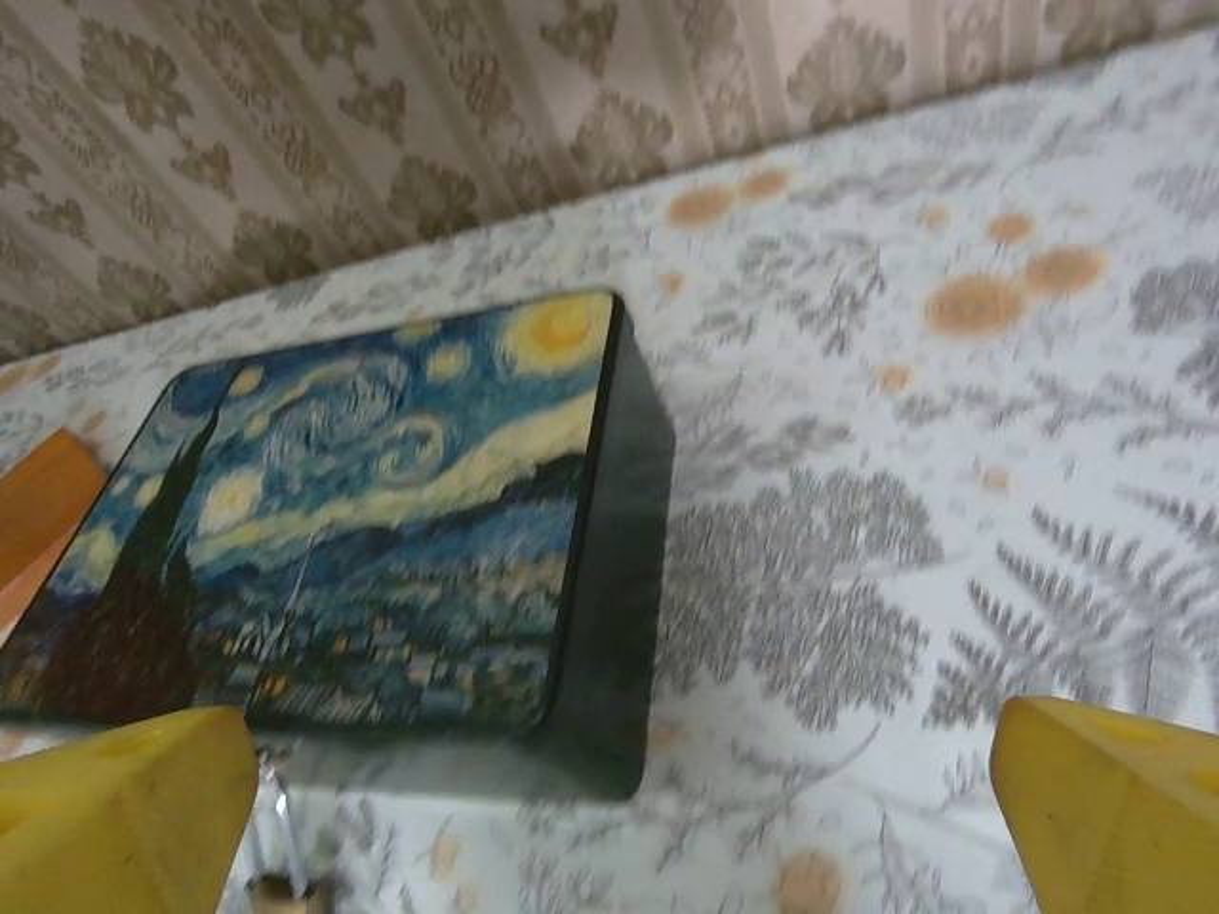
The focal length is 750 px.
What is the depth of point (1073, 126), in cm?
38.6
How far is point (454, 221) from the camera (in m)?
0.538
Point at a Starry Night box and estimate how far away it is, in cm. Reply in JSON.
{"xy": [383, 541], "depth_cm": 25.3}
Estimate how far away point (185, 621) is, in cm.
26.3
